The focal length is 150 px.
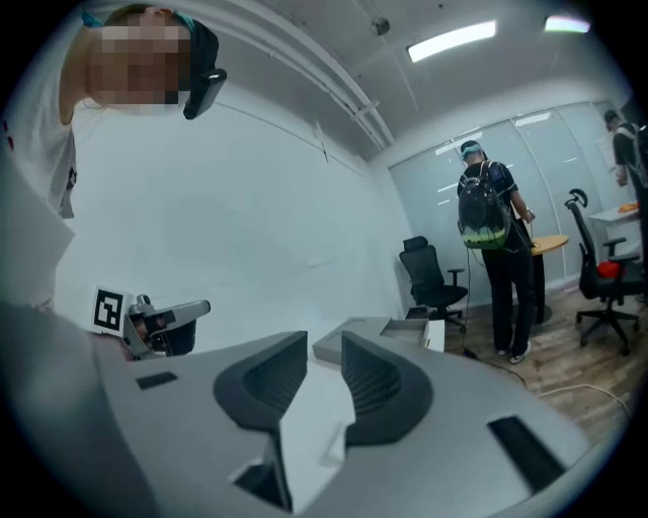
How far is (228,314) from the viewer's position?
0.487 meters

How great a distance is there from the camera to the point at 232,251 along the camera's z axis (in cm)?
55.4

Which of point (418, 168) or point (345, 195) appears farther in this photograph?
point (418, 168)

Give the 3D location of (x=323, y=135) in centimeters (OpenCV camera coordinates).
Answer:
(-1.2, -130.9, 138.0)

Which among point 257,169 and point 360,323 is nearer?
point 360,323

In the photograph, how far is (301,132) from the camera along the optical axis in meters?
1.105

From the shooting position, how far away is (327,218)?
1062 millimetres

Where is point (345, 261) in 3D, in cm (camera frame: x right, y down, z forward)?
(15.3, 3.1, 109.5)

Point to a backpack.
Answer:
[491,218]

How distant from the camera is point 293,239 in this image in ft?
2.612

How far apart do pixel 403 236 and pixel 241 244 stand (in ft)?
6.733

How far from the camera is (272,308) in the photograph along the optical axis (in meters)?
0.623

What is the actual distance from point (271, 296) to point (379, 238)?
4.639ft

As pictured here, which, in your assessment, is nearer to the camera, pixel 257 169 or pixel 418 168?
pixel 257 169

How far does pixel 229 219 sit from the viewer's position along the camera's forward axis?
56.9 centimetres

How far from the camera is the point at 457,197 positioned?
1.520 metres

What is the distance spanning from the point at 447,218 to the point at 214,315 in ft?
7.934

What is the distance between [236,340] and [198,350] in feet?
0.455
